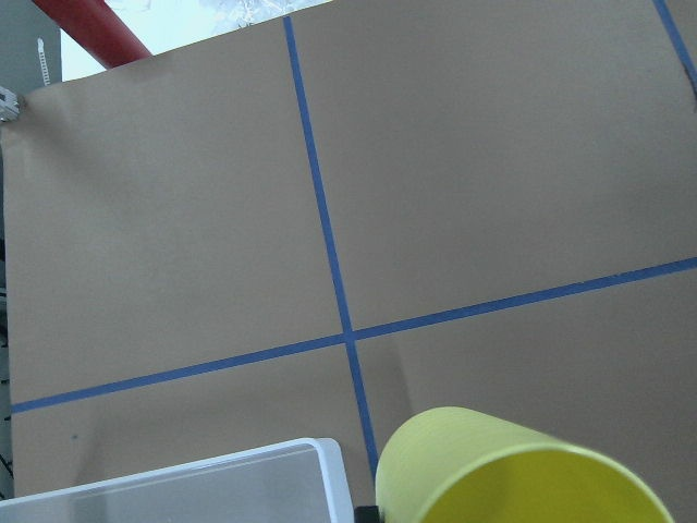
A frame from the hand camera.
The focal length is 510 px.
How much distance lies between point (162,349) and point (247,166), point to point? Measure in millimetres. 224 millimetres.
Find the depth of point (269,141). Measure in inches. 22.9 inches.
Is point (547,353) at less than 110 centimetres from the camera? Yep.
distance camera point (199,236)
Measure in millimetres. 571 millimetres.
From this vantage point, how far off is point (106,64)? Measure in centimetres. 69.1 centimetres.
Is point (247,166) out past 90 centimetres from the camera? Nope.
